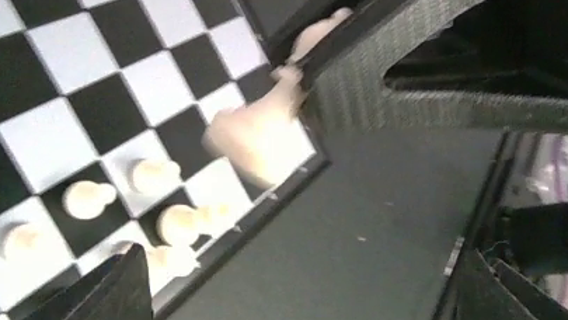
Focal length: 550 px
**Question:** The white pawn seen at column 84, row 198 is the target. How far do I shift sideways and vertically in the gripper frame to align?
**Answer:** 0.093m left, 0.064m down

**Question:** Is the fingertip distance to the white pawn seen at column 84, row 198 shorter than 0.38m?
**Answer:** yes

